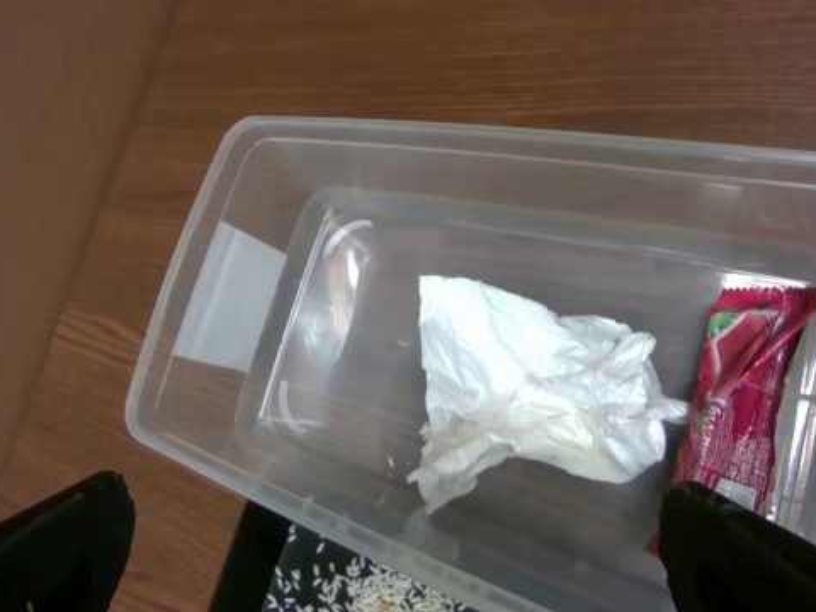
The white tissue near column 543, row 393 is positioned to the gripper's right.
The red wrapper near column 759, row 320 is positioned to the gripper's right.
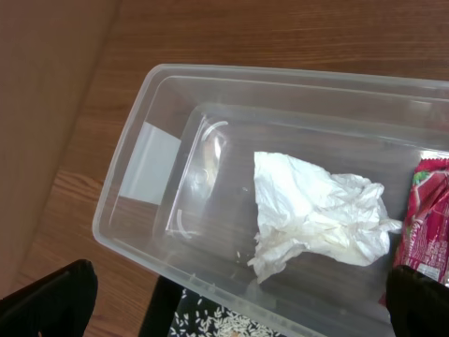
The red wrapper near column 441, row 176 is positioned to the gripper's right.
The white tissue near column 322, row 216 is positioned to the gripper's right.
